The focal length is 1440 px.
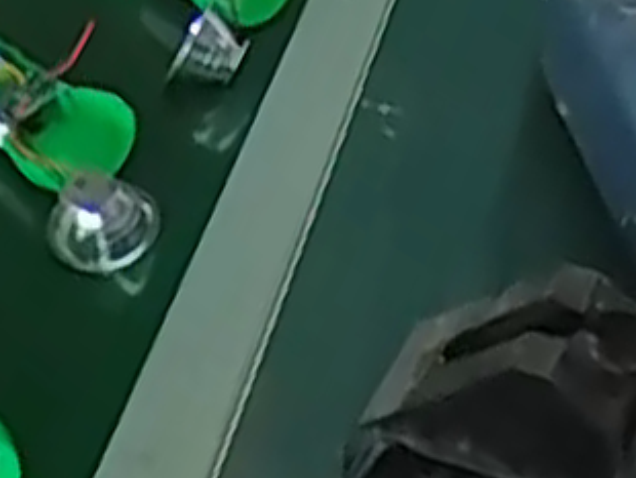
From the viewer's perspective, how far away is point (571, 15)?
0.517m

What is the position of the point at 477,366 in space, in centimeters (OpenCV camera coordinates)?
(4.9, 3.9, 44.1)

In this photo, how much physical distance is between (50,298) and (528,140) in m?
0.244

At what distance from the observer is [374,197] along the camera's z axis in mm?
590

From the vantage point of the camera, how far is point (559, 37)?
1.740 ft

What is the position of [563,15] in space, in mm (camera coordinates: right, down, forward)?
(91, -83, 524)

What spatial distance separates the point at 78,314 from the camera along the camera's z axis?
0.666 metres

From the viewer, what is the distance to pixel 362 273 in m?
0.591

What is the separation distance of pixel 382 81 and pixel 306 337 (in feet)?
0.360

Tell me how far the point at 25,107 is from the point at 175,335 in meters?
0.112

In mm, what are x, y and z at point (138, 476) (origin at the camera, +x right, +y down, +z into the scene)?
(-59, 79, 484)

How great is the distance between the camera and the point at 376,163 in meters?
0.588

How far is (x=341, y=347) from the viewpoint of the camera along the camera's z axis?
0.578 m

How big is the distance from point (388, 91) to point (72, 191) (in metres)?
0.136

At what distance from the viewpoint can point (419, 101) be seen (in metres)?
0.600

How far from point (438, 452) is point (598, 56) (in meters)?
0.153

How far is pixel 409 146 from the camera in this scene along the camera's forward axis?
0.588 metres
